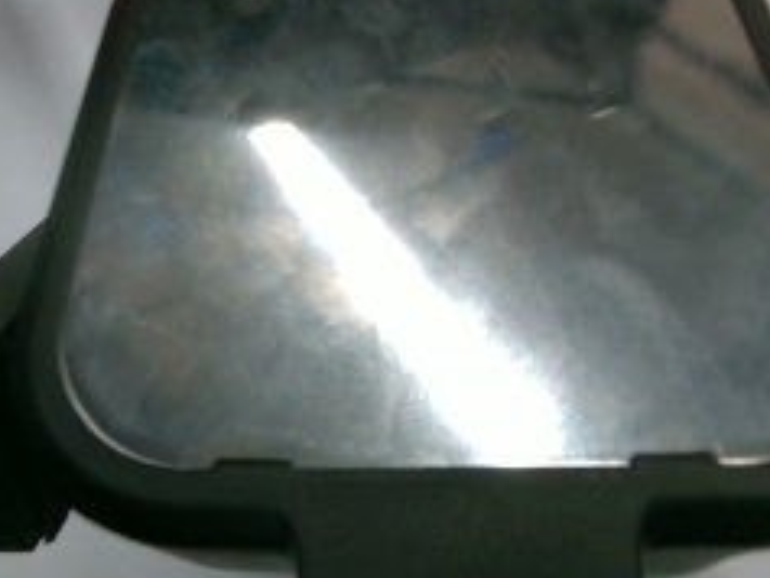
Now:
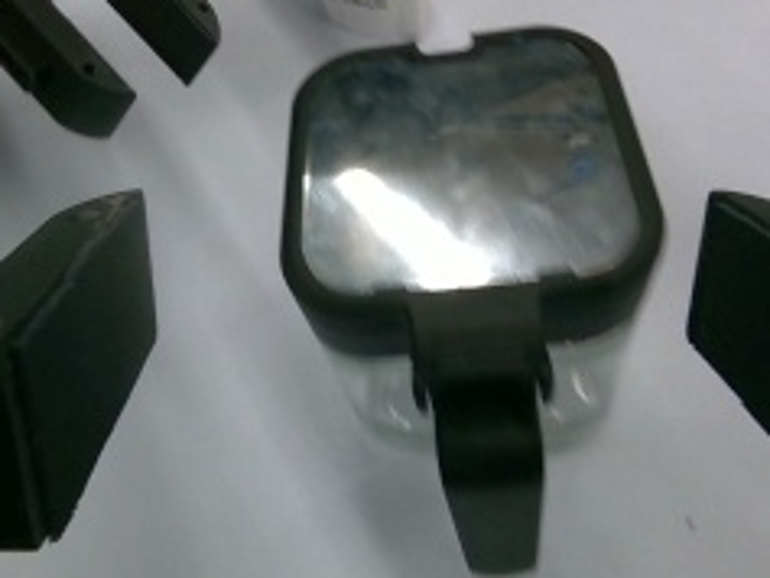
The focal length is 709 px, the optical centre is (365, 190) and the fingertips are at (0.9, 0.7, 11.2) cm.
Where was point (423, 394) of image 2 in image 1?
out of view
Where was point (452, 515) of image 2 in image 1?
out of view
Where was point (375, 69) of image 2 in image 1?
out of view
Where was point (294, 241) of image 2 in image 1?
[45, 310]
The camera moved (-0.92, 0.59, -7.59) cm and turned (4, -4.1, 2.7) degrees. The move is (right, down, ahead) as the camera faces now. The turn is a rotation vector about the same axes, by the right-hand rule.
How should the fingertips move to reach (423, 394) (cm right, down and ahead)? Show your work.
Match in image 1: out of view, so can't triangulate
Depth: about 12.3 cm
Right of the camera = (x - centre x) * depth / focal length = (423 - 365) * 12.3 / 709 = 1.0 cm
Down from the camera = (y - centre y) * depth / focal length = (394 - 190) * 12.3 / 709 = 3.5 cm
Offset = (right, down, depth) - fingertips = (1.0, 3.5, 12.3) - (0.9, 0.7, 11.2) = (0.1, 2.8, 1.1) cm
Would closing now pinch that exact spot? no
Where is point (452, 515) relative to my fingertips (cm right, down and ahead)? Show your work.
Match in image 1: out of view, so can't triangulate
Depth: about 13.0 cm
Right of the camera = (x - centre x) * depth / focal length = (452 - 365) * 13.0 / 709 = 1.6 cm
Down from the camera = (y - centre y) * depth / focal length = (515 - 190) * 13.0 / 709 = 6.0 cm
Offset = (right, down, depth) - fingertips = (1.6, 6.0, 13.0) - (0.9, 0.7, 11.2) = (0.7, 5.3, 1.8) cm
Would closing now pinch that exact spot? no
